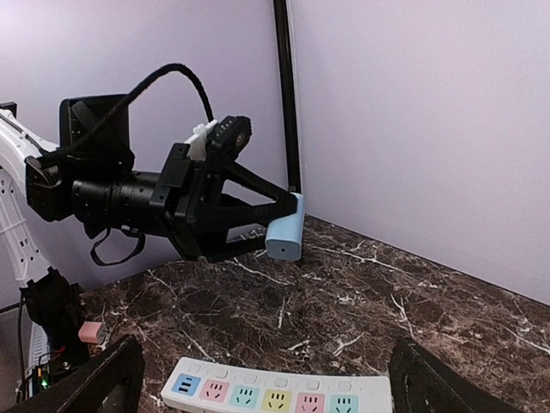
> i need the depth for pixel 388,78
(Unit: cm)
60.9 centimetres
> Is pixel 474,47 more in the foreground than pixel 415,149? True or false?
true
> Guess how far pixel 184,286 is from the lens. (Unit: cm)
62.3 centimetres
> Pixel 372,194: less than 36 centimetres from camera? True or false?
false
> Has pixel 238,391 got more than 10 centimetres of space between it and the camera? True or false?
true
> Guess how far pixel 258,396 is from the lens. (Unit: cm)
32.2 centimetres
> What's the as-the-crow-flies distance from pixel 415,149 to pixel 474,47? (Unit: cm)
27.0 centimetres
